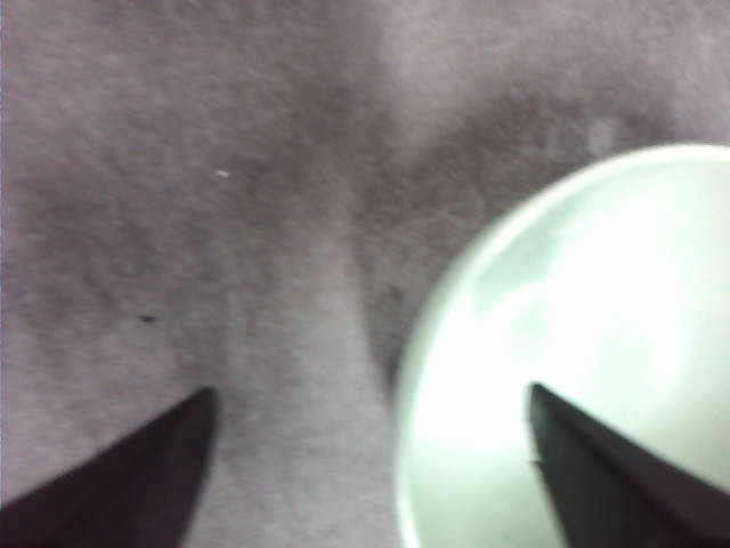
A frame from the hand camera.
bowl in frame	Yes.
